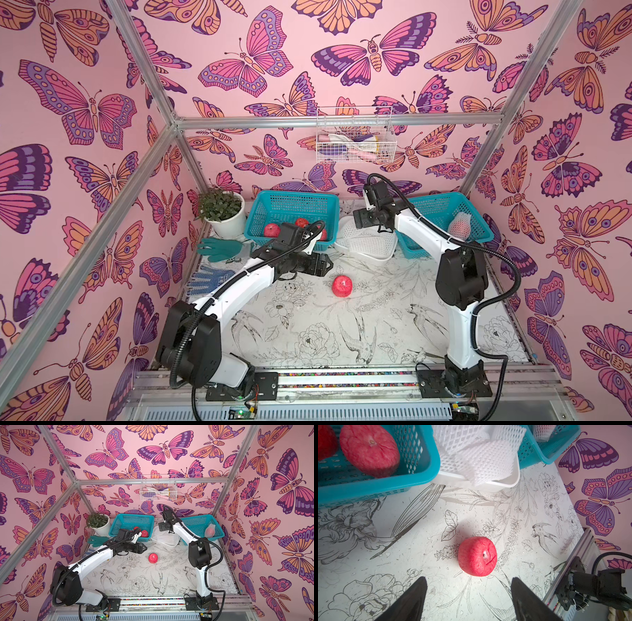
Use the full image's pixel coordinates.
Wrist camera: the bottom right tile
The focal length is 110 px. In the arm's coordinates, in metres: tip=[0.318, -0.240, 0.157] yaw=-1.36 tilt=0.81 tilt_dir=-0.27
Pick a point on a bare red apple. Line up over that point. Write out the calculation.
Bare red apple: pixel (477, 556)
Going straight down, the gripper lands at: (439, 563)
Gap right in the image ~ 0.049 m
Gap up in the image ~ 0.016 m
Image right, in the arm's axes = (cos(yaw), sin(yaw)) = (cos(-1.36), sin(-1.36)) = (0.209, -0.978)
Image up, in the arm's axes = (-sin(yaw), cos(yaw)) = (0.978, 0.209)
Move = gap right * image right + gap up * image up = 0.049 * (0.209, -0.978) + 0.016 * (0.978, 0.209) = (0.026, -0.045) m
New position = tip + move = (0.318, -0.240) + (0.026, -0.045) = (0.344, -0.285) m
Distance to move = sqrt(0.026**2 + (-0.045)**2) = 0.052 m
Lined up to begin with (within 0.02 m)? 0.052 >= 0.02, so no
